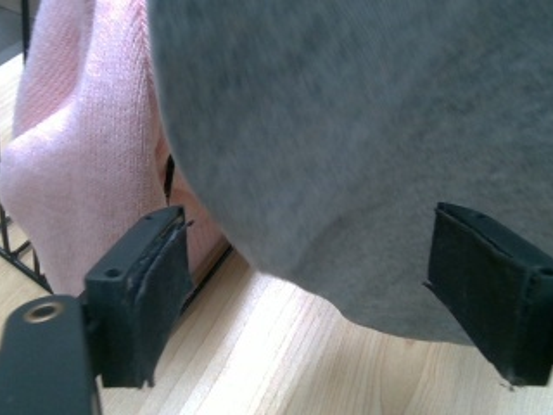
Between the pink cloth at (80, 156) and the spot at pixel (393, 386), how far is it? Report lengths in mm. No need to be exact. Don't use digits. two hundred eleven millimetres
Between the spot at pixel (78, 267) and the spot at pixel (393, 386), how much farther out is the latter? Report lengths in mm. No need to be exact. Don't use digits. seventy-four millimetres
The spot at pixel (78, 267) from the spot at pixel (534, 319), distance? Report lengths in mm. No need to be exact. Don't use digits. one hundred fifty-three millimetres
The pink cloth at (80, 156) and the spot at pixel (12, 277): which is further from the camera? the spot at pixel (12, 277)
